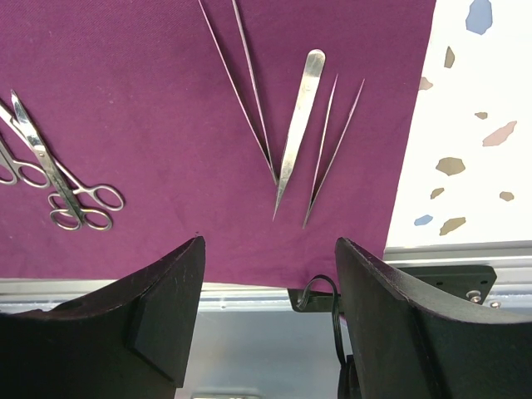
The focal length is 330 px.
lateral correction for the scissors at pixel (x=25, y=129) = Left
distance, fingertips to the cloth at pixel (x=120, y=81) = 14.2 cm
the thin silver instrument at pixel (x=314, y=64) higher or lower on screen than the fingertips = Higher
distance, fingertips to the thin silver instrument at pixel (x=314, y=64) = 10.7 cm
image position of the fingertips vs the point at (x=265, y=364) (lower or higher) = Higher
